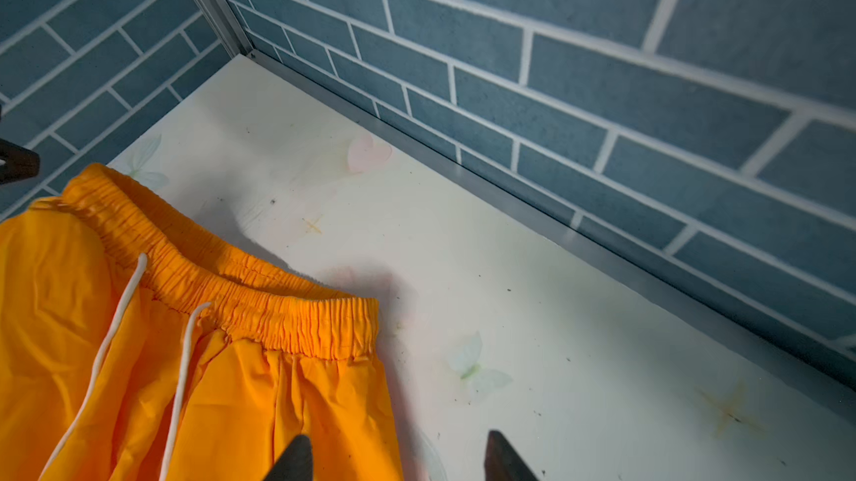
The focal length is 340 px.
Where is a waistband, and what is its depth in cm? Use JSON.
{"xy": [270, 306], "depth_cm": 25.1}
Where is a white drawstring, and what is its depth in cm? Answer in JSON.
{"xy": [191, 323], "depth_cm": 25.0}
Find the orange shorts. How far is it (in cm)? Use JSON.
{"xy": [283, 372], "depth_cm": 23.5}
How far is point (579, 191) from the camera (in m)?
0.25
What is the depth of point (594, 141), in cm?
21.2
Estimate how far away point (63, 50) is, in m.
0.40
